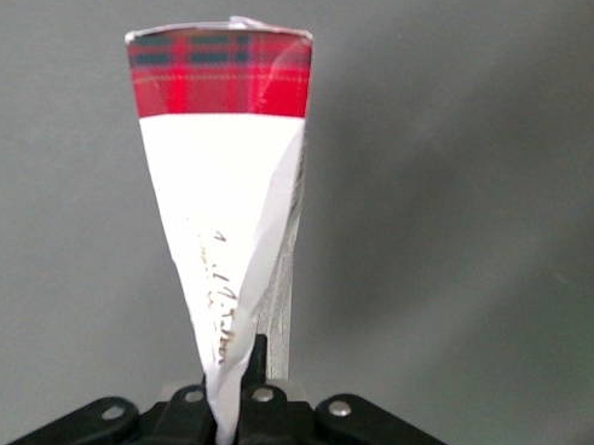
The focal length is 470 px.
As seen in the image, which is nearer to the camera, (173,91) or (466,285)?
(173,91)

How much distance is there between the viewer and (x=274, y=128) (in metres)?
0.114

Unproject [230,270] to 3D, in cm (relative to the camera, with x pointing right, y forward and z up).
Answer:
(-1.6, 11.4, -1.2)

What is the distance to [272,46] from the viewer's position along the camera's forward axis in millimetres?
111

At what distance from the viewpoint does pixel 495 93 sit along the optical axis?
1.198 feet

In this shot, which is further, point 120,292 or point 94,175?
point 120,292

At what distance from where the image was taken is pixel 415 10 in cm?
34.3

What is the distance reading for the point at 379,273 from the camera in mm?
397

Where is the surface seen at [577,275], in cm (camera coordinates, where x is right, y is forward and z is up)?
(23.9, 41.4, -4.4)

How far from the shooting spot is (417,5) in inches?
13.48

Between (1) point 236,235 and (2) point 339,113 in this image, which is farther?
(2) point 339,113

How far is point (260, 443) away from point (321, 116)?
0.964 feet

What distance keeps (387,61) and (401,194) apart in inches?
4.07

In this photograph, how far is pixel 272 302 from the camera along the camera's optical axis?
165 millimetres

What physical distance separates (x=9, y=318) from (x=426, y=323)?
35.2 cm

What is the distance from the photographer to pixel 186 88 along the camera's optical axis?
0.112 metres

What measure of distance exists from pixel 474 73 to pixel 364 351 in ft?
0.803

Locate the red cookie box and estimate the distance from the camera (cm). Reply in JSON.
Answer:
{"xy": [224, 211], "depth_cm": 11.3}
